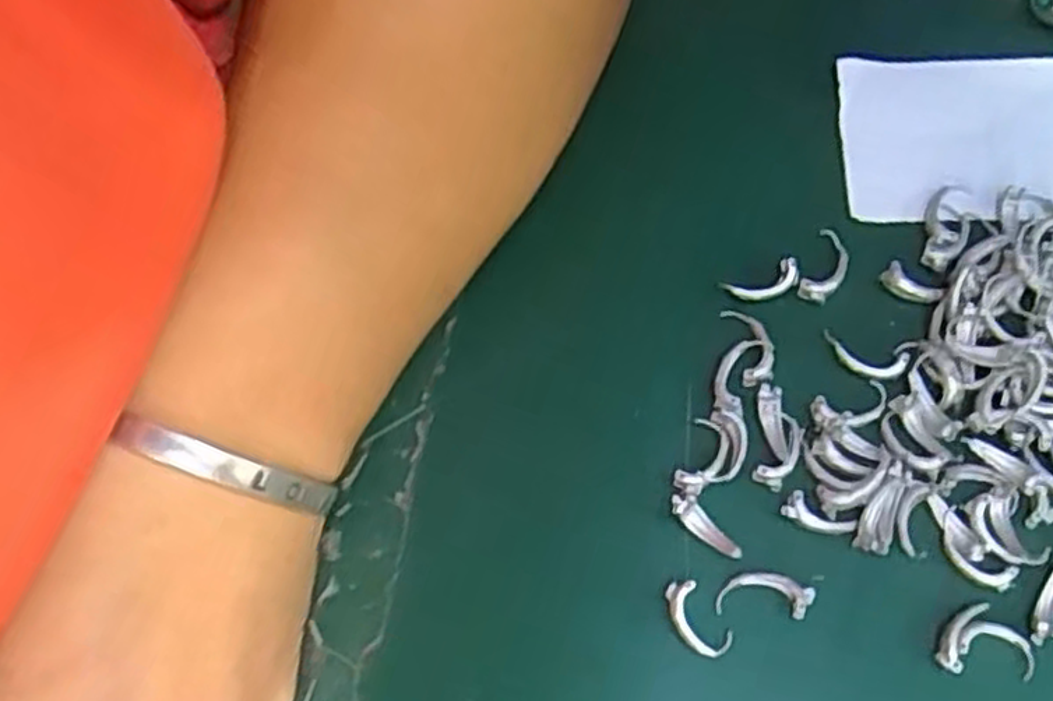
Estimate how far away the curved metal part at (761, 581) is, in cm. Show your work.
Opposite edges: (719, 590), (815, 598)
True span ≈ 2.4 cm
Apparent span = √((815 - 719)² + (598 - 590)²) = 96 px
Focal length ≈ 940 px
Depth = focal length · true span / apparent span = 940 · 2.4 / 96 = 23.5 cm
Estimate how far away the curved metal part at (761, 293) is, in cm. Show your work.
Opposite edges: (724, 293), (797, 262)
True span ≈ 2.2 cm
Apparent span = √((797 - 724)² + (293 - 262)²) = 79 px
Depth = focal length · true span / apparent span = 940 · 2.2 / 79 = 26.2 cm
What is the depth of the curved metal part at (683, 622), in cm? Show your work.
Opposite edges: (668, 584), (721, 657)
True span ≈ 2.2 cm
Apparent span = √((721 - 668)² + (657 - 584)²) = 90 px
Depth = focal length · true span / apparent span = 940 · 2.2 / 90 = 23.0 cm
